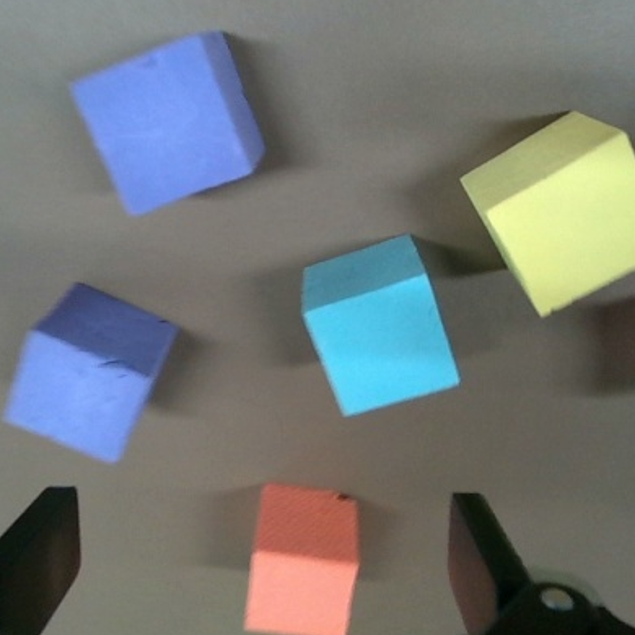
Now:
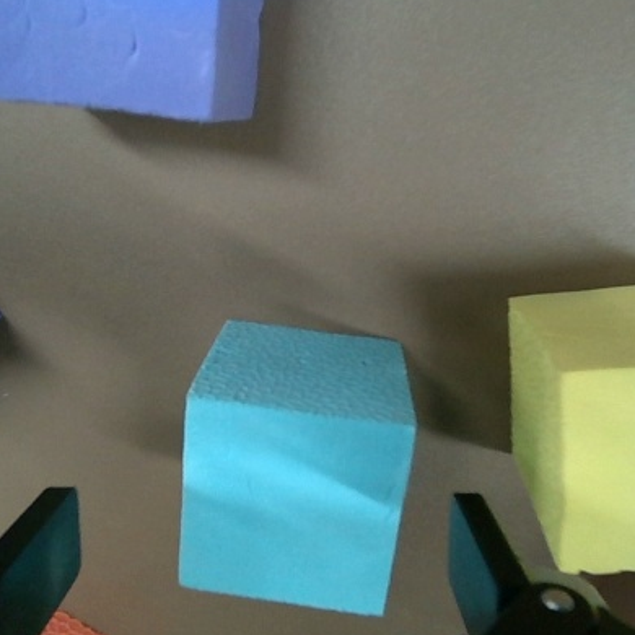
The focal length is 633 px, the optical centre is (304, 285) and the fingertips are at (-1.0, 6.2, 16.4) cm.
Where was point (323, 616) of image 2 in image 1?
[430, 400]
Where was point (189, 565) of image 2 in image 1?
[346, 402]
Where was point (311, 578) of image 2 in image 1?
[412, 379]
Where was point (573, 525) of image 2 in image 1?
[533, 288]
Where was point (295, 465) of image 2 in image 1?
[374, 322]
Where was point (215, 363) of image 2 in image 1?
[310, 291]
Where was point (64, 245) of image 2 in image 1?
[194, 270]
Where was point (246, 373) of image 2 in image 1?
[328, 289]
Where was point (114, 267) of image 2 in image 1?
[228, 270]
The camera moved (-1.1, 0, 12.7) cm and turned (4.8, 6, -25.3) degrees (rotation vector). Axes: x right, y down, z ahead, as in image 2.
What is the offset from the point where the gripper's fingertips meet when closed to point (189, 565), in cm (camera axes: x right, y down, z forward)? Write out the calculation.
Match in image 1: (346, 402)
Lens distortion: small
With the camera's turn undone = (346, 402) rotated by (-4.8, -6, 25.3) degrees = (215, 449)
Shift in y = 449 − 565 = -116 px
Pixels from centre = 449 − 285 = 164 px
Depth = (focal length × move down − pixels from centre × move ahead) ÷ shift = (633 × 0 − 164 × 12.7) ÷ (-116) = (0 − 2082.8) ÷ (-116) = -2082.8 ÷ (-116) = 18.0 cm
Right of the camera = (x − centre x) × depth ÷ focal length = (189 − 304) × 18.0 ÷ 633 = -3.3 cm
Down from the camera = (y − centre y) × depth ÷ focal length = (565 − 285) × 18.0 ÷ 633 = 8.0 cm
Offset = (right, down, depth) − fingertips = (-3.3, 8.0, 18.0) − (-1.0, 6.2, 16.4) = (-2.3, 1.8, 1.6) cm
Would closing now pinch that exact spot? no
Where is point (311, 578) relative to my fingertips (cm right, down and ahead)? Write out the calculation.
Match in image 1: (412, 379)
Lens distortion: small
With the camera's turn undone = (412, 379) rotated by (-4.8, -6, 25.3) degrees = (286, 455)
Shift in y = 455 − 578 = -123 px
Pixels from centre = 455 − 285 = 170 px
Depth = (focal length × move down − pixels from centre × move ahead) ÷ shift = (633 × 0 − 170 × 12.7) ÷ (-123) = (0 − 2159) ÷ (-123) = -2159 ÷ (-123) = 17.6 cm
Right of the camera = (x − centre x) × depth ÷ focal length = (311 − 304) × 17.6 ÷ 633 = 0.2 cm
Down from the camera = (y − centre y) × depth ÷ focal length = (578 − 285) × 17.6 ÷ 633 = 8.1 cm
Offset = (right, down, depth) − fingertips = (0.2, 8.1, 17.6) − (-1.0, 6.2, 16.4) = (1.2, 1.9, 1.2) cm
Would closing now pinch that exact spot? no
